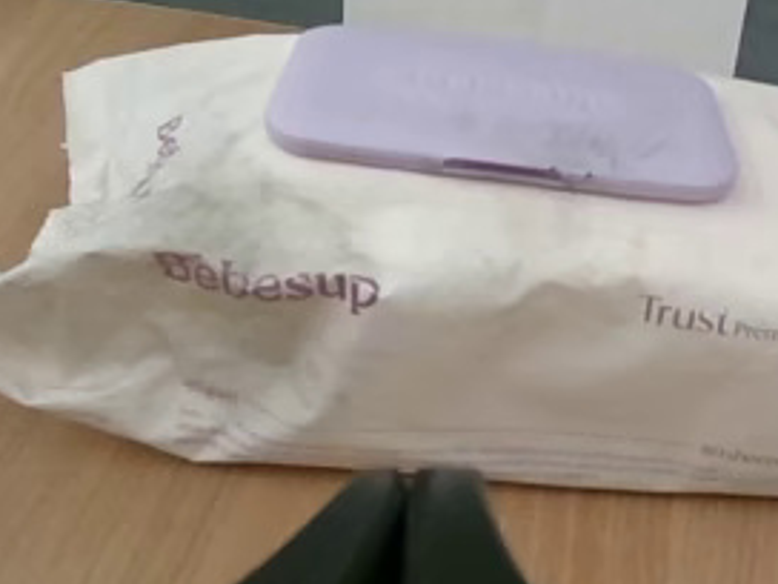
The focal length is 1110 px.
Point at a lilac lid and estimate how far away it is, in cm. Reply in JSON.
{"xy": [501, 115], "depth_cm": 26.2}
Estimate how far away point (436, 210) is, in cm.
24.3
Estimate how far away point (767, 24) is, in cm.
43.1
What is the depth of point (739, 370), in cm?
24.4
